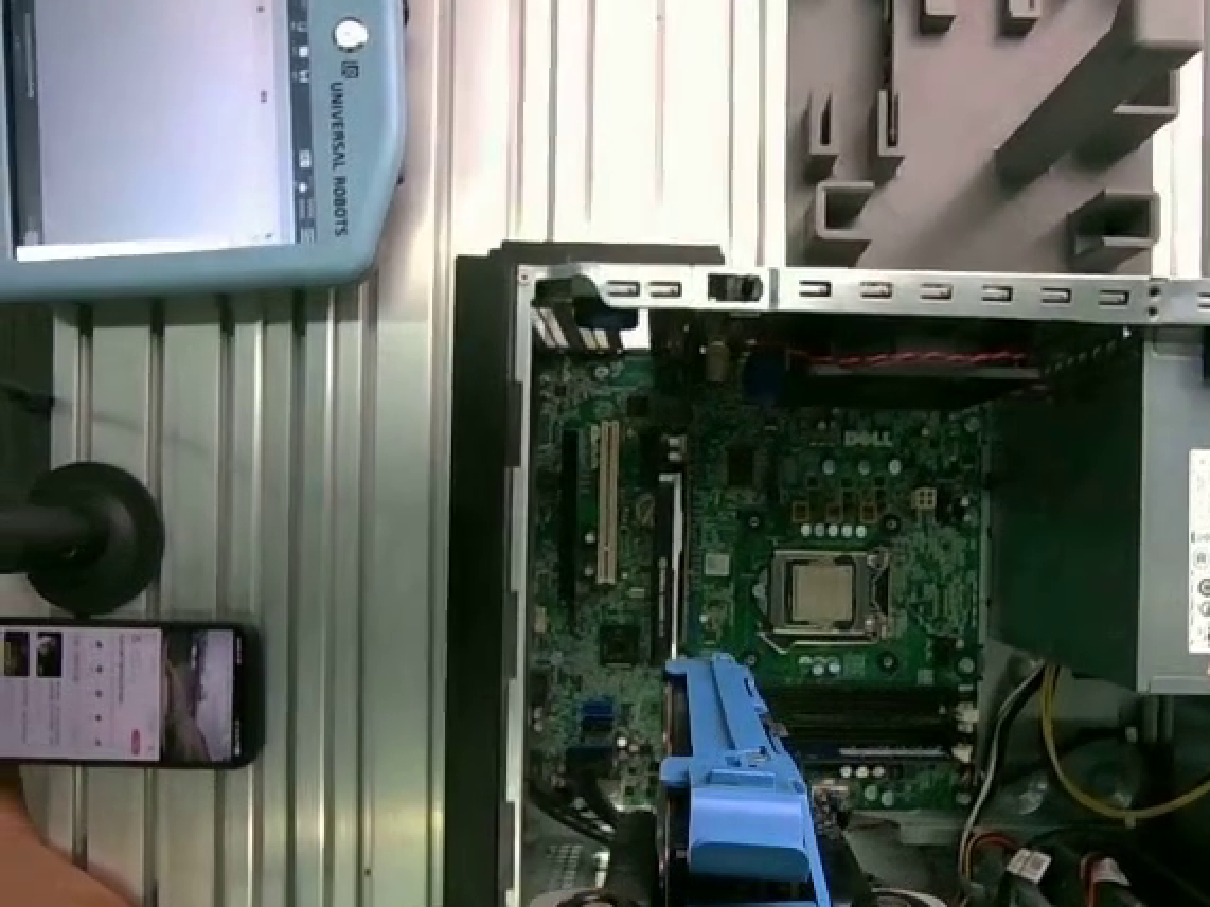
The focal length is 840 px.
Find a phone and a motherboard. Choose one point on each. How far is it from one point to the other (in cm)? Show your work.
Phone: at (115, 694), depth ≈ 45.2 cm
Motherboard: at (802, 541), depth ≈ 45.5 cm
Gap in the image plane ≈ 38.3 cm
Depth gap = 45.5 - 45.2 = 0.3 cm
Distance = √(gap in the image plane² + depth gap²) = √(38.3² + 0.3²) = 38.3 cm
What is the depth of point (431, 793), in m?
0.47
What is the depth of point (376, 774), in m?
0.47
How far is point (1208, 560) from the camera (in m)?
0.32
